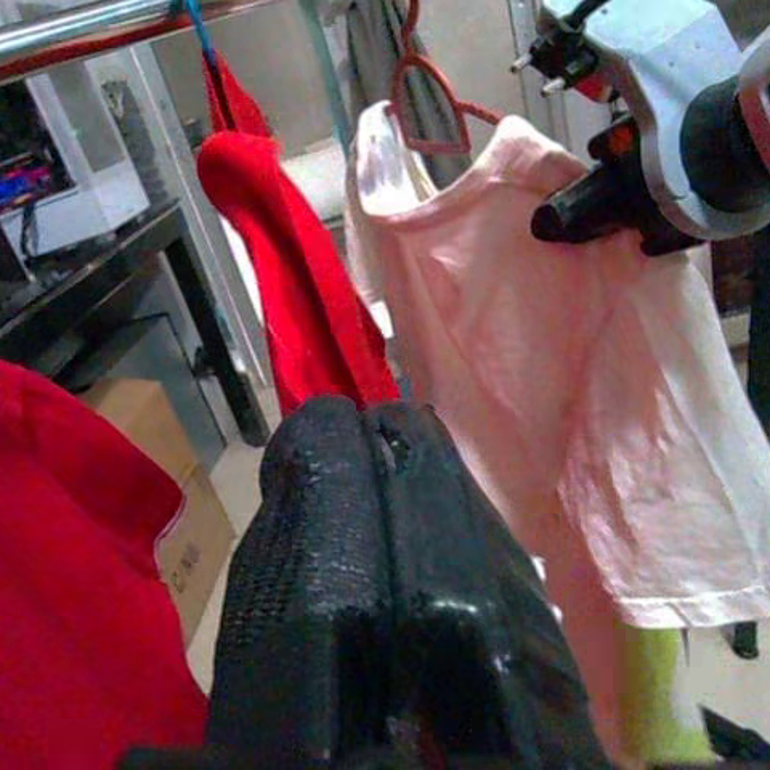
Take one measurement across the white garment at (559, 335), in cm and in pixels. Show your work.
True span ≈ 28.1 cm
Opposite edges: (474, 165), (704, 624)
Span in pixels = √((704 − 474)² + (624 − 165)²) = 513 px
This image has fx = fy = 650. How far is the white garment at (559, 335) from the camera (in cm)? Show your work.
Distance from the camera = focal length × true span / span in pixels = 650 × 28.1 / 513 = 35.6 cm
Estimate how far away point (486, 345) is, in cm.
41.7
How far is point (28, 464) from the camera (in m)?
0.385
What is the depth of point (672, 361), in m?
0.334
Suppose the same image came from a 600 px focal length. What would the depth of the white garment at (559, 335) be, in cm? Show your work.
Distance from the camera = focal length × true span / span in pixels = 600 × 28.1 / 513 = 32.9 cm
